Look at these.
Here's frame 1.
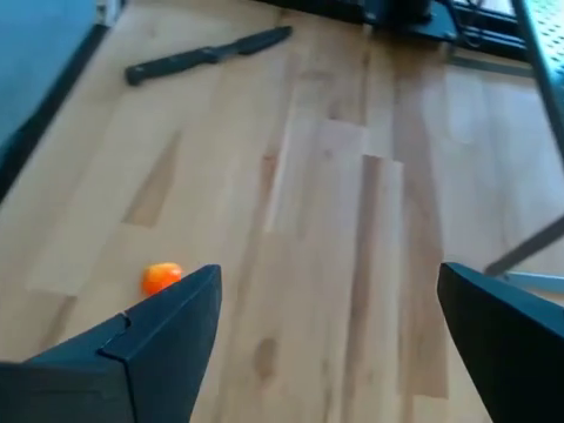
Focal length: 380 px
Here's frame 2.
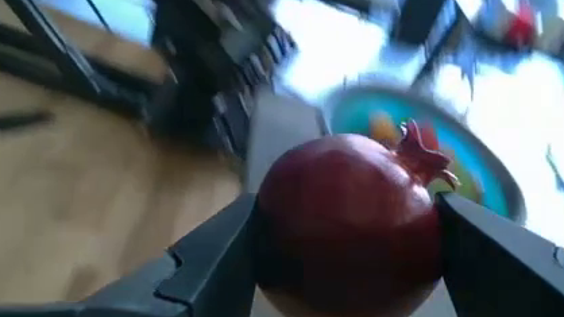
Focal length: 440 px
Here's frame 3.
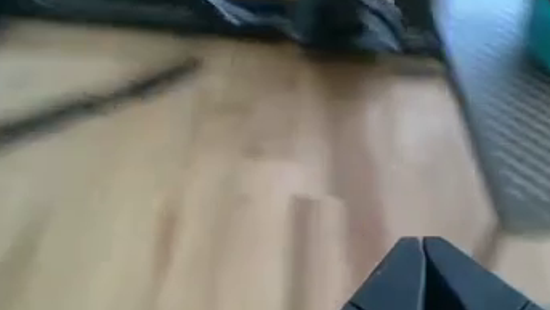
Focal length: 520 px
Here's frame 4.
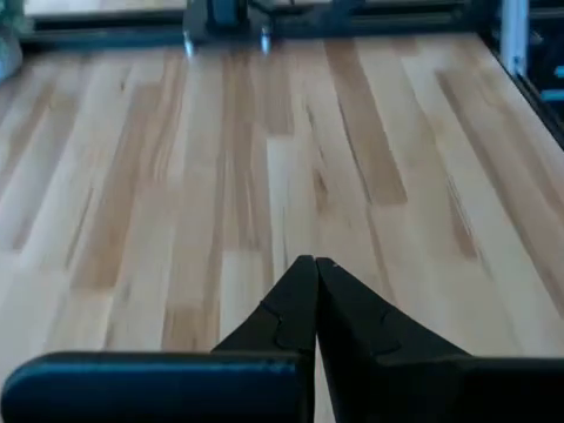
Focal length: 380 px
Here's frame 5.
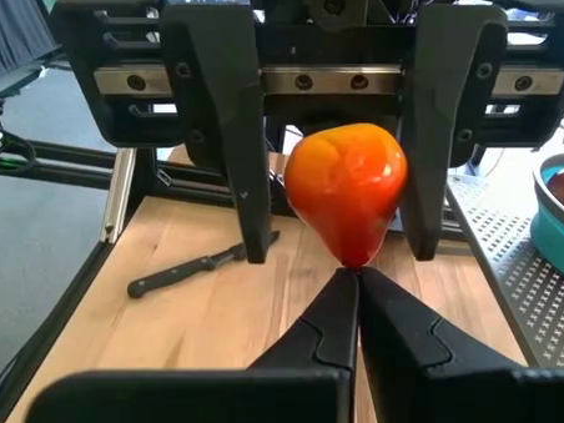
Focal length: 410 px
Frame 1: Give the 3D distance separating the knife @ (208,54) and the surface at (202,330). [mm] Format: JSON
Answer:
{"estimate_mm": 419}
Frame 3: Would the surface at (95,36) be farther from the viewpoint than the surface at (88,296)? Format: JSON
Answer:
{"estimate": true}
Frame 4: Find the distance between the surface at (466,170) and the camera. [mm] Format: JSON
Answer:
{"estimate_mm": 393}
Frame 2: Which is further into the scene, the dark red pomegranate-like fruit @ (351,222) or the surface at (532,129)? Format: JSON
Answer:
{"estimate": "surface at (532,129)"}
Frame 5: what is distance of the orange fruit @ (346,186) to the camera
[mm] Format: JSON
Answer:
{"estimate_mm": 93}
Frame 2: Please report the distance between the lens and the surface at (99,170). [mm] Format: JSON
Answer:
{"estimate_mm": 504}
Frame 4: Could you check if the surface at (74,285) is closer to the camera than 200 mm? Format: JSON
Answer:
{"estimate": false}
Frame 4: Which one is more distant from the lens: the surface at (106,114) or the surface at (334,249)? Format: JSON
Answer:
{"estimate": "surface at (106,114)"}
